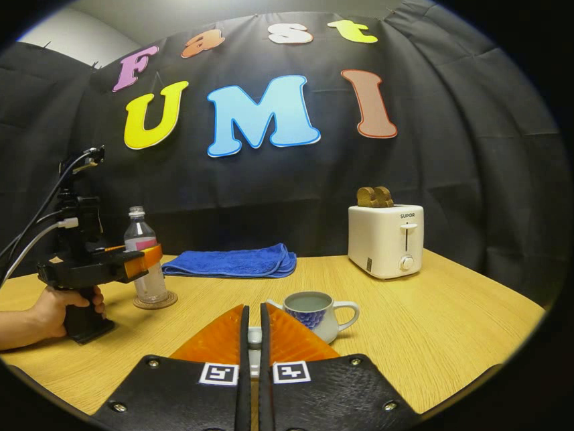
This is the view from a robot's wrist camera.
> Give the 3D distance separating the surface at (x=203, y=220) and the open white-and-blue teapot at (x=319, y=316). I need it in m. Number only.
0.547
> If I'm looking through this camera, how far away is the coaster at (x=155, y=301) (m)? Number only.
0.298
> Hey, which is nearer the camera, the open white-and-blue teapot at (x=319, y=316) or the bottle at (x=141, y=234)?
open white-and-blue teapot
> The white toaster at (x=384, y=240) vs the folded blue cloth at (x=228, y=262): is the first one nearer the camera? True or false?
True
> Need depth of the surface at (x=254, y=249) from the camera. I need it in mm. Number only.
650
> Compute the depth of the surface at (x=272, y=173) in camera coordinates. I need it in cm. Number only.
62.4
